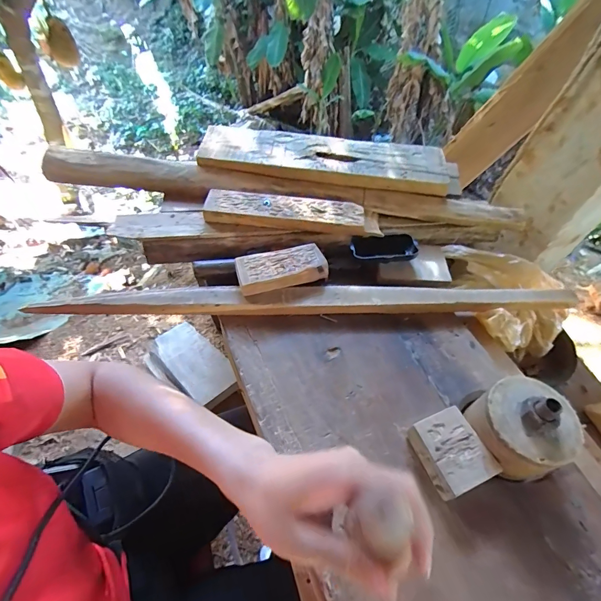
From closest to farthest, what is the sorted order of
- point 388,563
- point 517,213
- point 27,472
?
point 388,563, point 27,472, point 517,213

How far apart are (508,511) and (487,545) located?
4.6cm

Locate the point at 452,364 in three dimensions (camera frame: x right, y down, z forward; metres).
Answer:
(0.221, 0.093, 0.515)

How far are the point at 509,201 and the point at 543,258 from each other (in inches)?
5.10

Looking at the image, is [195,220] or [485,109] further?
[485,109]

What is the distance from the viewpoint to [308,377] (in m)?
0.494

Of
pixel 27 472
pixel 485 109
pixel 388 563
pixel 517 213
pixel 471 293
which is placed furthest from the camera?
pixel 485 109

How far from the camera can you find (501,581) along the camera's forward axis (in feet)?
1.176

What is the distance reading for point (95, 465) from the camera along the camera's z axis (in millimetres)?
506

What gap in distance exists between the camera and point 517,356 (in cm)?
60.1

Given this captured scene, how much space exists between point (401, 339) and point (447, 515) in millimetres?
231

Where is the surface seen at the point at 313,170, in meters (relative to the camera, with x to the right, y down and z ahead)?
(0.023, -0.232, 0.635)

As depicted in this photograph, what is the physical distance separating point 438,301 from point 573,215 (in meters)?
0.285

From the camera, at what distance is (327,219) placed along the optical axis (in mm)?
600

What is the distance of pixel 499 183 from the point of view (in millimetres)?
708

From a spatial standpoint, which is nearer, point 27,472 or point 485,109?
point 27,472

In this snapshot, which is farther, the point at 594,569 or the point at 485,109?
the point at 485,109

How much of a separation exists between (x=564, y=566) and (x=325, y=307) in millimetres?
401

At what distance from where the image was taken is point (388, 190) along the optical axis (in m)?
0.637

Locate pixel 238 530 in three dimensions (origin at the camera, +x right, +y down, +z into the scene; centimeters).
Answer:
(-17.6, 65.7, 101.3)

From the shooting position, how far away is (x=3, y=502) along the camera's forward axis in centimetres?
28.2

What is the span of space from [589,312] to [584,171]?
1773 millimetres

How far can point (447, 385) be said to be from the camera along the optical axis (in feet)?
1.629
